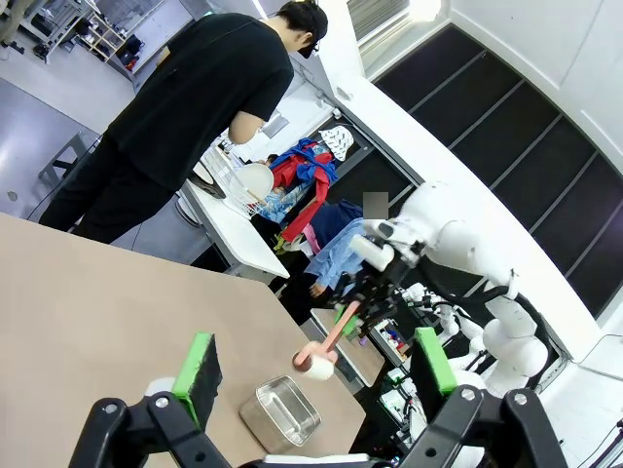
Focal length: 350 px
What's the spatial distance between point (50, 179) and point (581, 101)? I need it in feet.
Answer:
17.6 ft
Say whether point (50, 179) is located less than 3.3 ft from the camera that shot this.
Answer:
No
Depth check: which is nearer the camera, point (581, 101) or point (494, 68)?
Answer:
Point (581, 101)
